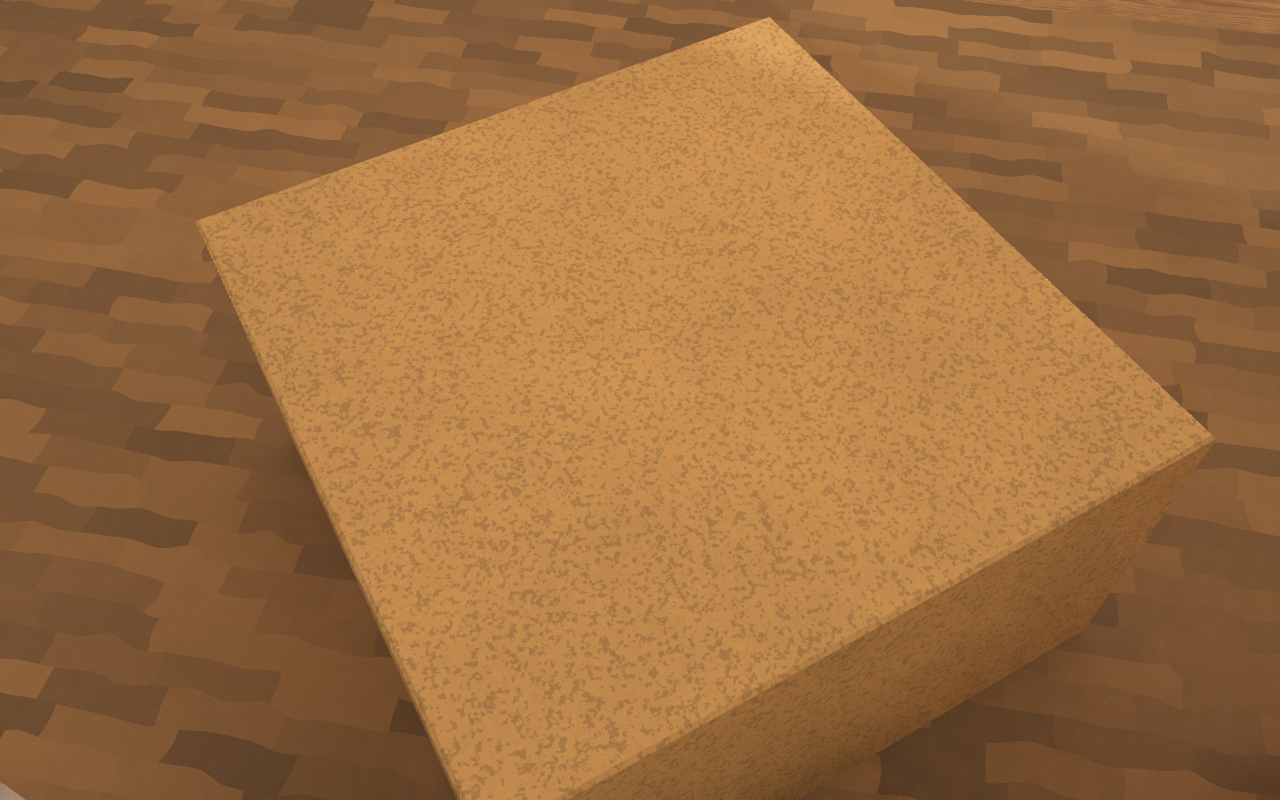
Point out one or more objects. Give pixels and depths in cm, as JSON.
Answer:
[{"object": "box", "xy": [693, 429], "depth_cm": 20.3}]

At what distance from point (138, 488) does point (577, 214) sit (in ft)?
0.47

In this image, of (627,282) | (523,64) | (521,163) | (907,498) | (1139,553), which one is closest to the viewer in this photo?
(907,498)

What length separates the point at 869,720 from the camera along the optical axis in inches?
8.76

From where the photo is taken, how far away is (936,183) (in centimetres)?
24.1

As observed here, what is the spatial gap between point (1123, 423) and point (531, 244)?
11.8cm

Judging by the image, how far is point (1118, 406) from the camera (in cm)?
20.5

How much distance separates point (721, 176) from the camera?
0.24m

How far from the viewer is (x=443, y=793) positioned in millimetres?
244

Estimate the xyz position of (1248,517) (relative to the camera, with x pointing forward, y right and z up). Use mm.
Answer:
(283, 152, -29)

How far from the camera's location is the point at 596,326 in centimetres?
21.8

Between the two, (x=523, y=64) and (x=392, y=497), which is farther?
(x=523, y=64)

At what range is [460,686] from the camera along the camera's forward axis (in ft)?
0.57

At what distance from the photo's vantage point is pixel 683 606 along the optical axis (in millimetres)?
182

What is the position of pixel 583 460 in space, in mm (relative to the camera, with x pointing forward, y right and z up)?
(200, -10, -11)

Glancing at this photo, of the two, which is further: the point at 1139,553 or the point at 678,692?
the point at 1139,553

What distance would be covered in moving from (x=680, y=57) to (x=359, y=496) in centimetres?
13.5

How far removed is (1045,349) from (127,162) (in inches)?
11.58
